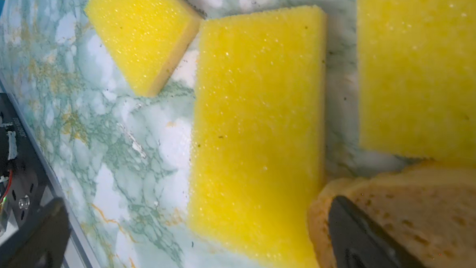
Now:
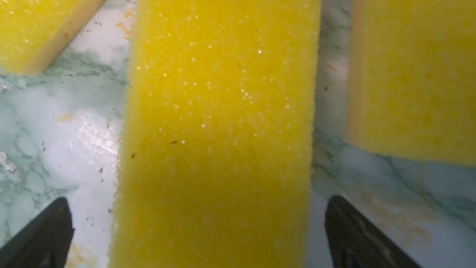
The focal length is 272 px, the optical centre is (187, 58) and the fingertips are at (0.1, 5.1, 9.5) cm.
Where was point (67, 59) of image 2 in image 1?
[170, 85]
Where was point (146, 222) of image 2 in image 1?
[207, 191]
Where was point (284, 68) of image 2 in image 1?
[289, 83]
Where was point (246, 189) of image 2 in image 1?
[266, 172]
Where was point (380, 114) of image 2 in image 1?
[377, 119]
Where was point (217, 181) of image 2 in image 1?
[247, 165]
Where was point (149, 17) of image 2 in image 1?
[204, 56]
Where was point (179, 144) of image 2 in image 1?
[223, 138]
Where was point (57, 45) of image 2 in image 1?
[163, 77]
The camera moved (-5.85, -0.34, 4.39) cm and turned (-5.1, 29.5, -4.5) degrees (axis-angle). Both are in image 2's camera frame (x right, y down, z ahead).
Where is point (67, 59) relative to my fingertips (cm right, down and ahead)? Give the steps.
Same point in image 1: (170, 85)
Lens distortion: small
Without the rotation = (170, 85) rotated by (5.1, -29.5, 4.5) degrees = (9, 55)
Parallax in x = 9 − 67 = -58 px
Pixels from centre = 9 − 187 = -178 px
Depth = (focal length × move right − pixels from centre × move ahead) ÷ parallax = (272 × (-5.85) − (-178) × 4.39) ÷ (-58) = (-1591.2 − (-781.42)) ÷ (-58) = -809.78 ÷ (-58) = 14.0 cm
Right of the camera = (x − centre x) × depth ÷ focal length = (67 − 187) × 14.0 ÷ 272 = -6.2 cm
Down from the camera = (y − centre y) × depth ÷ focal length = (59 − 58) × 14.0 ÷ 272 = 0.1 cm
From the fingertips = (right, down, depth) − fingertips = (-6.2, 0.1, 14.0) − (0.1, 5.1, 9.5) = (-6.3, -5.0, 4.5) cm
Is that point where the fingertips would close? no
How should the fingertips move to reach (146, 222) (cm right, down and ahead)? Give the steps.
Same point in image 1: (207, 191)
Lens distortion: small
Without the rotation = (207, 191) rotated by (5.1, -29.5, 4.5) degrees = (50, 170)
Parallax in x = 50 − 146 = -96 px
Pixels from centre = 50 − 187 = -137 px
Depth = (focal length × move right − pixels from centre × move ahead) ÷ parallax = (272 × (-5.85) − (-137) × 4.39) ÷ (-96) = (-1591.2 − (-601.43)) ÷ (-96) = -989.77 ÷ (-96) = 10.3 cm
Right of the camera ≈ -1.6 cm
Down from the camera ≈ 5.8 cm
From the fingertips = (right, down, depth) − fingertips = (-1.6, 5.8, 10.3) − (0.1, 5.1, 9.5) = (-1.7, 0.7, 0.8) cm
Is that point where the fingertips would close? maybe
